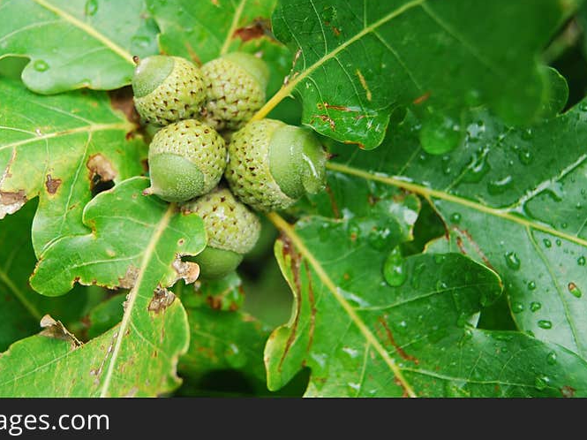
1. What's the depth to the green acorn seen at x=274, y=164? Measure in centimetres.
17 centimetres
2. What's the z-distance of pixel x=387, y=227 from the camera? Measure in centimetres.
19 centimetres
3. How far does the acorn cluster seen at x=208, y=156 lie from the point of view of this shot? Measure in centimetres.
17 centimetres
